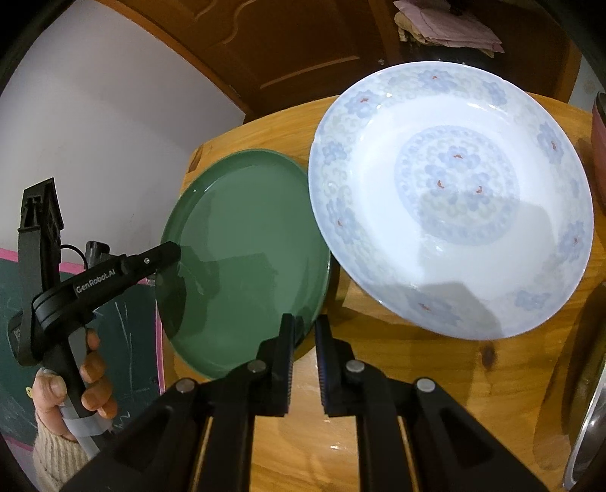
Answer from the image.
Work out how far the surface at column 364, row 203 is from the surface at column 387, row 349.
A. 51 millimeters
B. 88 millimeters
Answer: B. 88 millimeters
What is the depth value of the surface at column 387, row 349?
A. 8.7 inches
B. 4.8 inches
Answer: B. 4.8 inches
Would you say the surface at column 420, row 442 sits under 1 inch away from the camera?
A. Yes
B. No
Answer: B. No
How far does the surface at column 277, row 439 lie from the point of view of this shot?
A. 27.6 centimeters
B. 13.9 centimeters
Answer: B. 13.9 centimeters
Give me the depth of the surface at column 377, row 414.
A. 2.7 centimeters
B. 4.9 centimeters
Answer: B. 4.9 centimeters
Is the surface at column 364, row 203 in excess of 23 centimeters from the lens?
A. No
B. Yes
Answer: A. No
